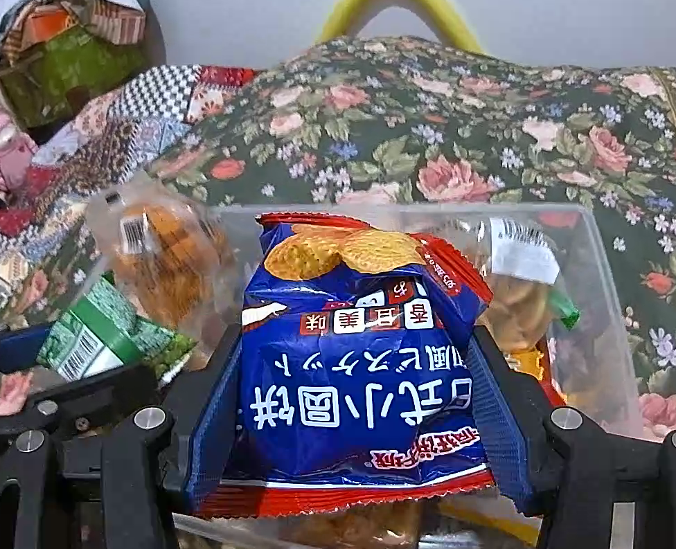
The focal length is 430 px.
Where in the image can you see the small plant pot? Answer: small plant pot not visible
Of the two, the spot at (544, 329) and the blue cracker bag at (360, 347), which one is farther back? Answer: spot at (544, 329)
